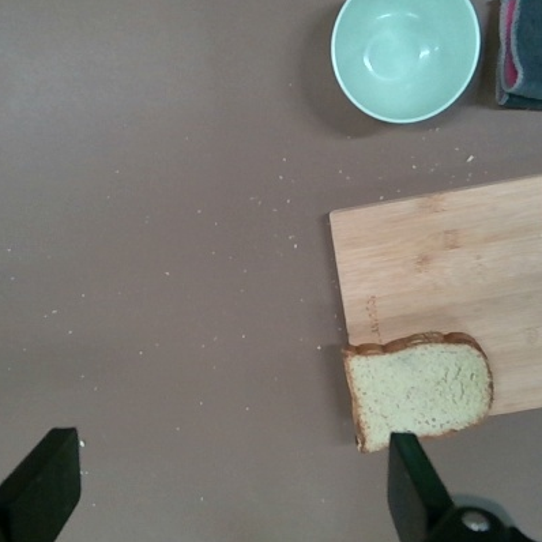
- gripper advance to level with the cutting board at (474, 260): 343 mm.
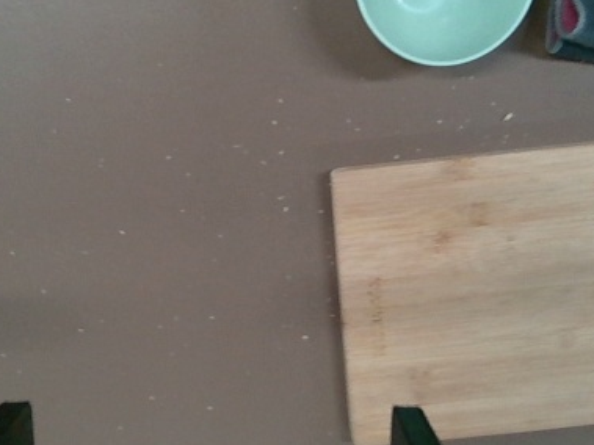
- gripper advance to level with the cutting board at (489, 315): 311 mm.
